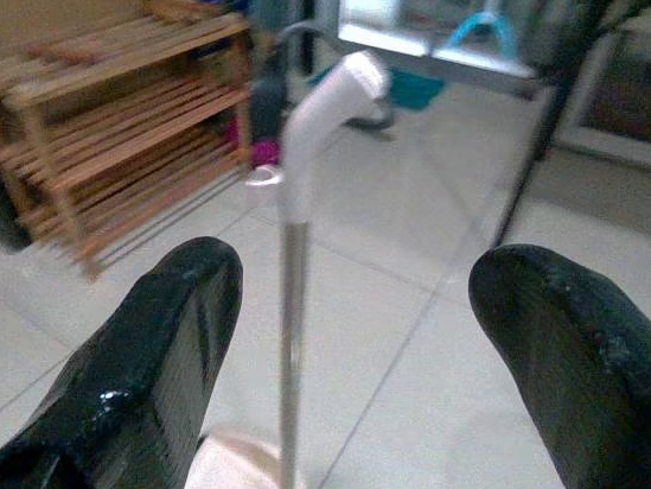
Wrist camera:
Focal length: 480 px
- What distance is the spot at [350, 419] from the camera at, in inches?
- Looks like 33.4 in.
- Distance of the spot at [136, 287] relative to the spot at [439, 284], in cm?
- About 103.2 cm apart.
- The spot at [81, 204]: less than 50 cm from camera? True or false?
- False
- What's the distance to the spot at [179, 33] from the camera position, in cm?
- Around 102.6 cm.
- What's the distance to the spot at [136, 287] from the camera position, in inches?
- 3.1 in, roughly.
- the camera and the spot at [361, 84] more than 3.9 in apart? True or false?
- True
